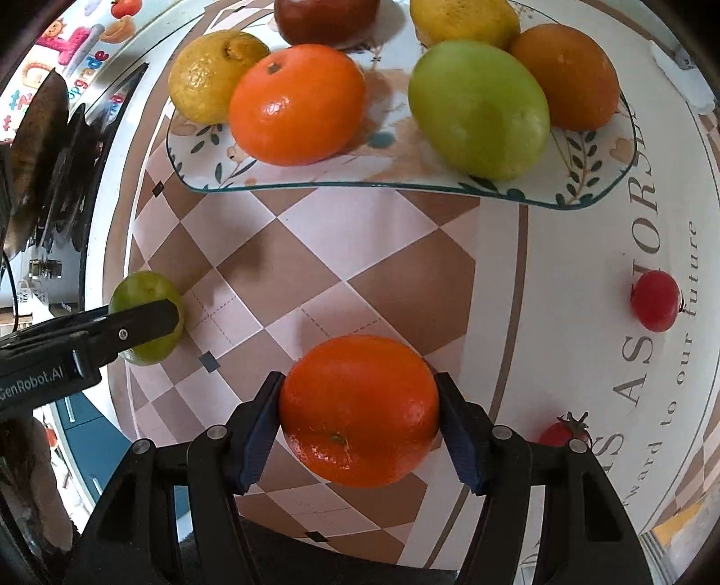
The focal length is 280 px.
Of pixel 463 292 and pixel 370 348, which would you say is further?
pixel 463 292

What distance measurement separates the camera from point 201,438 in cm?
6.5

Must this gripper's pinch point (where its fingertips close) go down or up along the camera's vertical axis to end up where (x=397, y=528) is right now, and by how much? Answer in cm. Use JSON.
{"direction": "down", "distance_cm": 10.5}

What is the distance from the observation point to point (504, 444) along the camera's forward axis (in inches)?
2.44

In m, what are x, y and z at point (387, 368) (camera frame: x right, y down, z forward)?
(0.009, 0.020, 0.086)

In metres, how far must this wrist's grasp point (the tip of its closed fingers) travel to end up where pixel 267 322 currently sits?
0.06

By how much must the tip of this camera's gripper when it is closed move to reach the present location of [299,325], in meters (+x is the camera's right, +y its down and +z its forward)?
(-0.031, -0.026, 0.011)

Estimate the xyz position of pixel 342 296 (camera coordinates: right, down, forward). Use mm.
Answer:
(-8, -4, 133)

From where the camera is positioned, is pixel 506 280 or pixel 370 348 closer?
pixel 370 348

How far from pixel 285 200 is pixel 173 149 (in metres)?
0.09

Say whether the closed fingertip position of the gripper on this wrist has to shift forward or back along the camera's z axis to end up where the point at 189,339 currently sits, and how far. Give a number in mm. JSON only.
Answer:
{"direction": "forward", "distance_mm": 33}

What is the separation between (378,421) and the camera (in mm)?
78

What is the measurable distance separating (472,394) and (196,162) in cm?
19.8

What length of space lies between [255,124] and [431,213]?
3.40 inches

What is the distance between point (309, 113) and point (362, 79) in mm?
29

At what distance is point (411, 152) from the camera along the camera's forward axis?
11.0 cm

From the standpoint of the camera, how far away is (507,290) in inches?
4.48

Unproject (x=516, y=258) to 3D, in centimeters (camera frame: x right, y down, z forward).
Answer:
(7.3, -2.2, 11.2)

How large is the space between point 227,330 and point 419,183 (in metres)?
0.13

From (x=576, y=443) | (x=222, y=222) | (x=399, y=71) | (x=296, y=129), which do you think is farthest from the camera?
(x=222, y=222)

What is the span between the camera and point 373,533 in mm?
137

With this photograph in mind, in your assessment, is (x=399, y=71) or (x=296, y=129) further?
(x=399, y=71)

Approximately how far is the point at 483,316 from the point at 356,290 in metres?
0.06

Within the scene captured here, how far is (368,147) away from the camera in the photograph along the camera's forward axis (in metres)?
0.12

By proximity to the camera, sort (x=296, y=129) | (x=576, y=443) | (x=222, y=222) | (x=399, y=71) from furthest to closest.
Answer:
(x=222, y=222)
(x=399, y=71)
(x=296, y=129)
(x=576, y=443)

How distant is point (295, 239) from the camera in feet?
0.45

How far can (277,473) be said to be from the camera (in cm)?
15.1
